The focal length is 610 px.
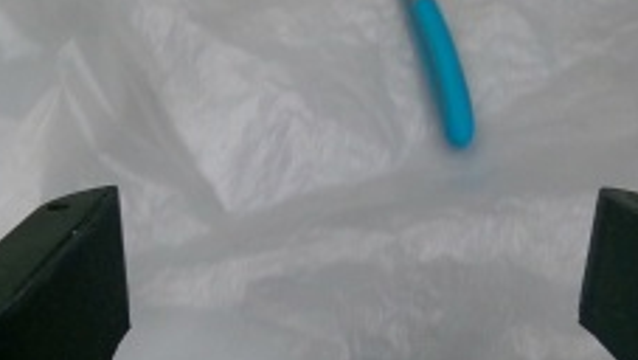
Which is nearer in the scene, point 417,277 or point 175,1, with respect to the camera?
point 417,277

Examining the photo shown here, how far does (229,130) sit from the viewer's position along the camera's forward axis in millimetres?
185

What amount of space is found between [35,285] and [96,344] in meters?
0.020

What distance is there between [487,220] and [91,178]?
0.116 metres

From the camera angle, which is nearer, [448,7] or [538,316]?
[538,316]

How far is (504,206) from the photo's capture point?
163mm

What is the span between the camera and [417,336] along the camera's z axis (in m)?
0.151

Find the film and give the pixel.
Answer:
(220, 102)

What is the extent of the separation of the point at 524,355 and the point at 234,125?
10.3 cm

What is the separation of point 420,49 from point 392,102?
0.069 ft

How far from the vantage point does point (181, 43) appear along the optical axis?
0.664 feet

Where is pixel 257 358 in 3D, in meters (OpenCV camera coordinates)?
(-0.016, 0.046, 0.154)

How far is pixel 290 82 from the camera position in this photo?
7.46 inches

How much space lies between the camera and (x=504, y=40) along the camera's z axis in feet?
0.618

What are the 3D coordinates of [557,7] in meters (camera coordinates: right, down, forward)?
(0.074, -0.053, 0.192)

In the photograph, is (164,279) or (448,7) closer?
(164,279)

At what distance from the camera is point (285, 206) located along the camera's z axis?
170 millimetres

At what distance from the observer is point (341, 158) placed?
176 millimetres
